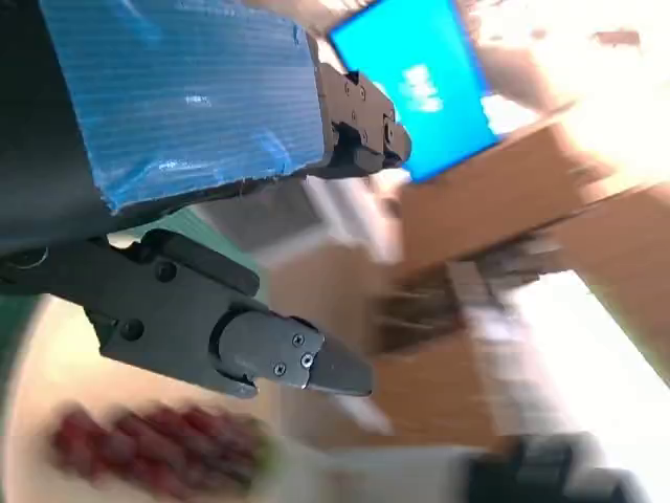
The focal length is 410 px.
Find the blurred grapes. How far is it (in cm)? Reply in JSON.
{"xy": [158, 452], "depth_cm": 28.7}
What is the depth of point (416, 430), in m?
2.18
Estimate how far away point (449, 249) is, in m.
3.47
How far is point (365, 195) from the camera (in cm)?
138.5
